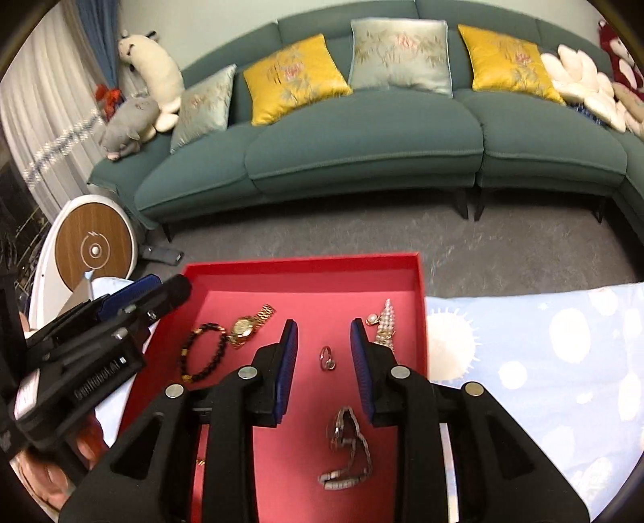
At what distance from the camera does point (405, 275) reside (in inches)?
7.82

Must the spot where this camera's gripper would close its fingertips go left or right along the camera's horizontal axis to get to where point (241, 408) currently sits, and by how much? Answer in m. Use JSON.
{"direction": "left", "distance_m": 0.024}

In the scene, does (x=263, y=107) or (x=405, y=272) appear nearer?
(x=405, y=272)

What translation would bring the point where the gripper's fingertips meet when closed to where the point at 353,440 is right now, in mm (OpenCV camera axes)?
(20, 85, 6)

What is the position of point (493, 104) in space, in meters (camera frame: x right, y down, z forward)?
(0.530, -0.485, 0.513)

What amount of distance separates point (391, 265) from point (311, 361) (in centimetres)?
10.3

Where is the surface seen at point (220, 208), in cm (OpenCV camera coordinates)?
(-39.0, -20.1, 88.5)

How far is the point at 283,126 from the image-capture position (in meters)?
0.734

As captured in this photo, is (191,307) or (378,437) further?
(191,307)

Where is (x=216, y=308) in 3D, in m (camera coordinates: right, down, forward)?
(-0.120, 0.054, 0.260)

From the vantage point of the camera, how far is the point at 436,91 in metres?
0.687

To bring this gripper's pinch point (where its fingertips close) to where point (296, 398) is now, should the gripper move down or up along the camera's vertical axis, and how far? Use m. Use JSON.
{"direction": "down", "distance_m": 0.074}

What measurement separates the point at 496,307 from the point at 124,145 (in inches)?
55.67

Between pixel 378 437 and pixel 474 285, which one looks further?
pixel 474 285

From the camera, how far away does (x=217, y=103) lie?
91.9cm

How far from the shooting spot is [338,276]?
0.217 meters

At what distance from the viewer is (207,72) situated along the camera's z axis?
40.79 inches

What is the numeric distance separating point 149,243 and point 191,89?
3.147 ft

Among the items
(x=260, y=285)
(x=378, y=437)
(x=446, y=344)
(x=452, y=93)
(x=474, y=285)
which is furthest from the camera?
(x=452, y=93)

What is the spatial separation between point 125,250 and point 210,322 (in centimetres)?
111.8

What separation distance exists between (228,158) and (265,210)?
1.327ft

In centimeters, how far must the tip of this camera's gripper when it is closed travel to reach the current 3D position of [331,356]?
7.6

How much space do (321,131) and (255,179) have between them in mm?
253

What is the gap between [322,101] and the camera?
2.618 ft

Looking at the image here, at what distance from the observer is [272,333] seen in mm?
224

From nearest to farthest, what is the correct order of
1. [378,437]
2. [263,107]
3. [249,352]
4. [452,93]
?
[378,437] < [249,352] < [452,93] < [263,107]

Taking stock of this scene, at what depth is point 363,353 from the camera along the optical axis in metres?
0.091
